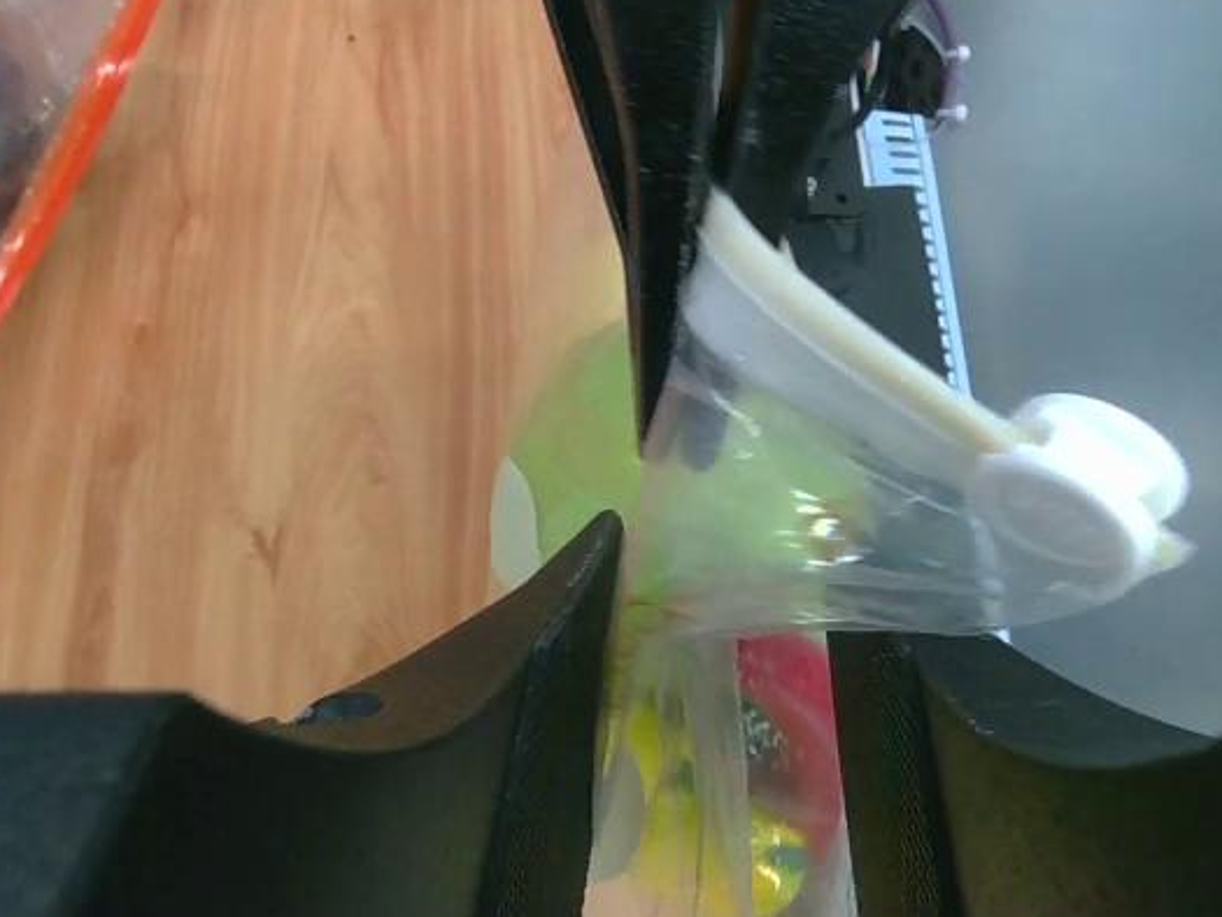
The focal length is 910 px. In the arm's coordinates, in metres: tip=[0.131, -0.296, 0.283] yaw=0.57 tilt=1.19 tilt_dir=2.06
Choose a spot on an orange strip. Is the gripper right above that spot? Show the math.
Orange strip: at (24, 238)
Where the gripper would land: (723, 550)
Error right in the image: about -0.221 m
Error up in the image: about 0.138 m
Image right, in the arm's axes = (cos(yaw), sin(yaw)) = (cos(0.57), sin(0.57)) = (0.842, 0.540)
Image up, in the arm's axes = (-sin(yaw), cos(yaw)) = (-0.540, 0.842)
Move = error right * image right + error up * image up = -0.221 * (0.842, 0.540) + 0.138 * (-0.540, 0.842) = (-0.261, -0.003) m
Goal = tip + move = (0.131, -0.296) + (-0.261, -0.003) = (-0.130, -0.299) m
Distance to move = sqrt((-0.261)^2 + (-0.003)^2) = 0.261 m
Lined up (within 0.02 m)? 0.261 >= 0.02, so no
